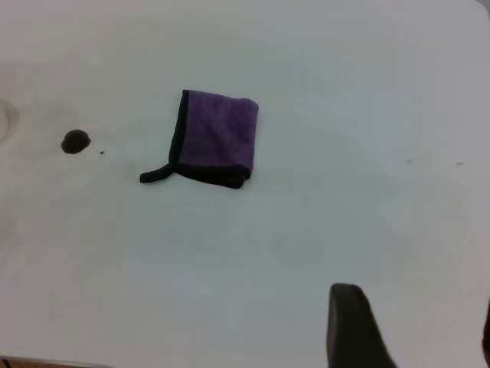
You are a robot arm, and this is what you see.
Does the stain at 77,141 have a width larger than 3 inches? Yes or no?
No.

